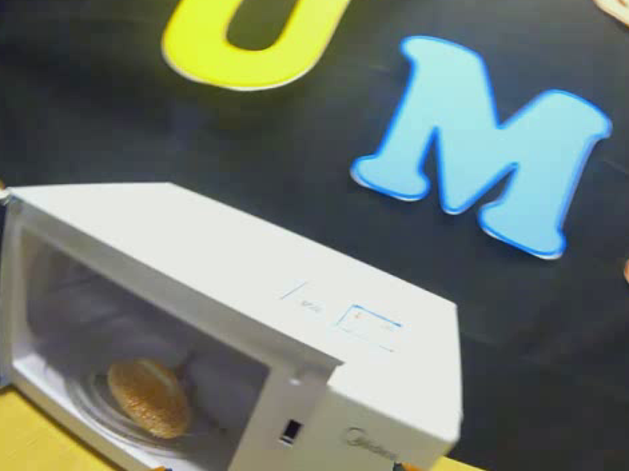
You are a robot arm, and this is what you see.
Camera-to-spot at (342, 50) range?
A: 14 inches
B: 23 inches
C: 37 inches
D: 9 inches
B: 23 inches
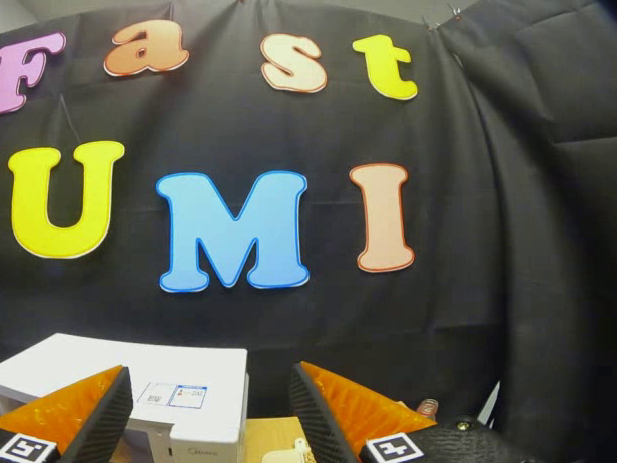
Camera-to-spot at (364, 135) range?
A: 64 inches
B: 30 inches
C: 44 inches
B: 30 inches
